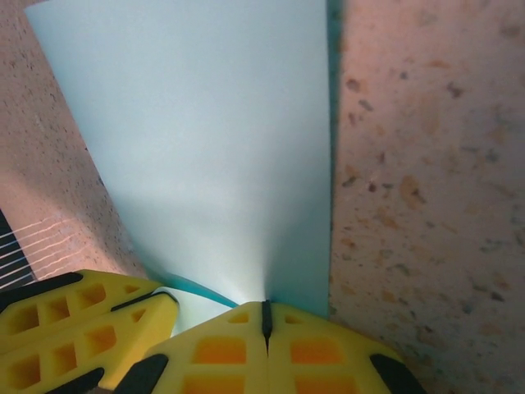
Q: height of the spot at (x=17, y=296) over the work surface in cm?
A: 4.8cm
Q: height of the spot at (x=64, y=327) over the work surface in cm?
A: 4.1cm
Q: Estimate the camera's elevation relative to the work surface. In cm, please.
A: 5.0cm
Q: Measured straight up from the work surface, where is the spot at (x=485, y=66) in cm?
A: 0.0cm
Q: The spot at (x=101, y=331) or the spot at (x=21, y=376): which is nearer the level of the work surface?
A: the spot at (x=101, y=331)
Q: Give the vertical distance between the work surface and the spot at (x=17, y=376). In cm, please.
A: 5.8cm
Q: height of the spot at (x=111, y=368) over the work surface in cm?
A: 3.6cm
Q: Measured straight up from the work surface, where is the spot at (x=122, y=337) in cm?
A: 2.8cm
